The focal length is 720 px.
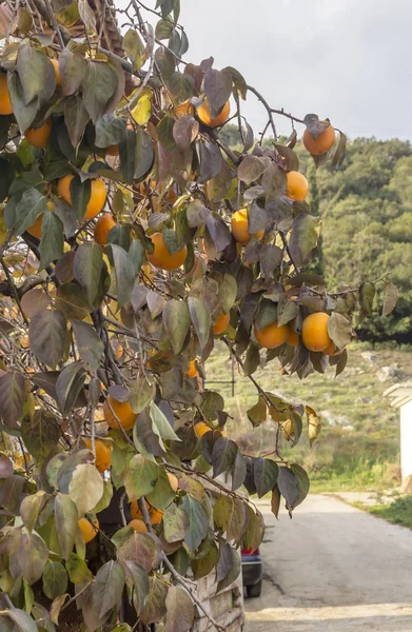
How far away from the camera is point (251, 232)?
110 centimetres

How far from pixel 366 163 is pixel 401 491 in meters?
29.7

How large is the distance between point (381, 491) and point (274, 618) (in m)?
10.8

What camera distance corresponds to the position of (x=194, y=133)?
1.09 meters

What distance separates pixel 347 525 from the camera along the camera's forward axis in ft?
41.3

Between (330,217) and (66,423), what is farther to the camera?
(330,217)

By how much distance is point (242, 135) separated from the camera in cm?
132

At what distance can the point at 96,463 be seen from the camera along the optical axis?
1.15m

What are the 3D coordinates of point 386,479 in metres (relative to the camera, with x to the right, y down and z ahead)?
(4.53, 4.12, 18.06)

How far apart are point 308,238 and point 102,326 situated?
36 cm

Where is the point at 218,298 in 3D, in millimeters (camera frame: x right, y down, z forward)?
(20, -27, 1136)

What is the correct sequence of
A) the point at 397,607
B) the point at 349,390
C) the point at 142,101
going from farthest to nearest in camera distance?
1. the point at 349,390
2. the point at 397,607
3. the point at 142,101

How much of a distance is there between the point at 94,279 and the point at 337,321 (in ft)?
1.25

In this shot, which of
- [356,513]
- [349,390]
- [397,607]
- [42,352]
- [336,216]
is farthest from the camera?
[336,216]

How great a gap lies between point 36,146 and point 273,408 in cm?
72

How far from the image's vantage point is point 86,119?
0.91 metres

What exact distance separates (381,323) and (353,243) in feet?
24.2

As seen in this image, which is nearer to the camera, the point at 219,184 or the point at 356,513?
the point at 219,184

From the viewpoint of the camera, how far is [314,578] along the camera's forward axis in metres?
8.64

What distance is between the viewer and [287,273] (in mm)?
1293

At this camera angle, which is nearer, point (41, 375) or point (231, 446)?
point (41, 375)

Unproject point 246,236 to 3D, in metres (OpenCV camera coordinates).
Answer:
(0.07, -0.13, 1.21)

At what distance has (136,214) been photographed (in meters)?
1.35
